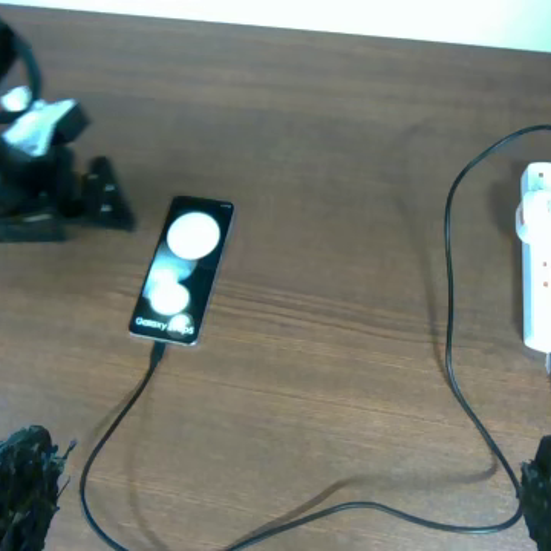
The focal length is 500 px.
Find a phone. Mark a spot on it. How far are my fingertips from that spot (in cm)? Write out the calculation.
Where the fingertips would meet: at (296, 457), depth ≈ 9.5 cm
Phone: at (176, 288), depth ≈ 50.8 cm
Ahead = object depth - fingertip depth = 50.8 - 9.5 = 41.3 cm
Right of the fingertips ≈ -12.3 cm
Down from the fingertips ≈ -2.1 cm
Distance = √(ahead² + right² + down²) = √(41.3² + (-12.3)² + (-2.1)²) = 43.1 cm
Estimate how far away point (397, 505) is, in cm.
42.3
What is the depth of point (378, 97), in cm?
62.1
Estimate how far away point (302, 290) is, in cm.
51.0
